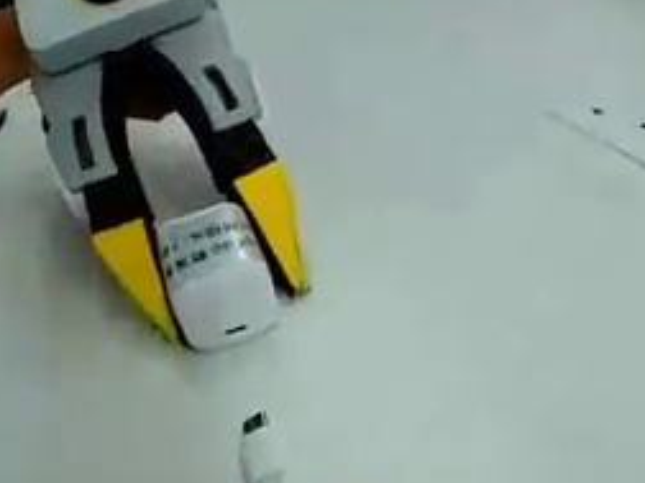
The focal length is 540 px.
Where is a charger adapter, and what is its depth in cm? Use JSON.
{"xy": [213, 274], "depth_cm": 17.9}
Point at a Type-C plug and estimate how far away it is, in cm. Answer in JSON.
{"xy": [259, 456], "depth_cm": 14.3}
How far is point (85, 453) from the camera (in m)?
0.166
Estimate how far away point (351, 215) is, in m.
0.249
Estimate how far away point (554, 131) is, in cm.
27.8
